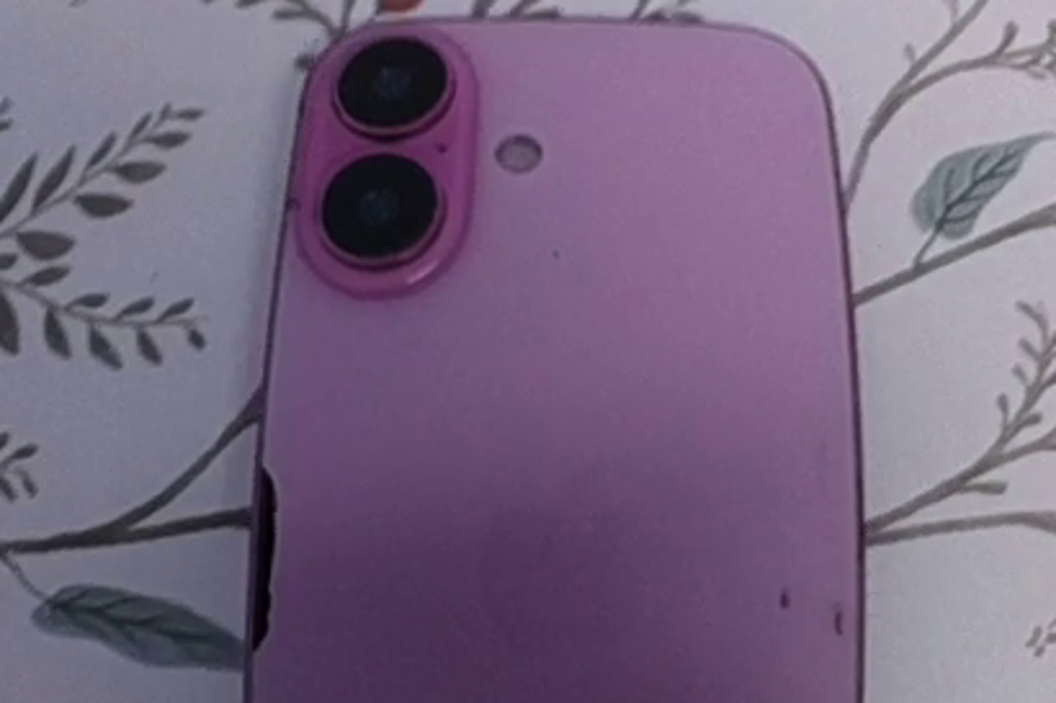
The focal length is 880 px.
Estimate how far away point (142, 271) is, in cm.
11.1
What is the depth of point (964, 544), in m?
0.103
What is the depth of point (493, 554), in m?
0.098
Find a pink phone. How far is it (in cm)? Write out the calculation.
Pixel: (555, 701)
Endpoints: (276, 544), (858, 544)
Apparent size = 858 - 276 = 582 px
True size ≈ 6.8 cm
Depth = focal length · true size / apparent size = 880 · 6.8 / 582 = 10.3 cm
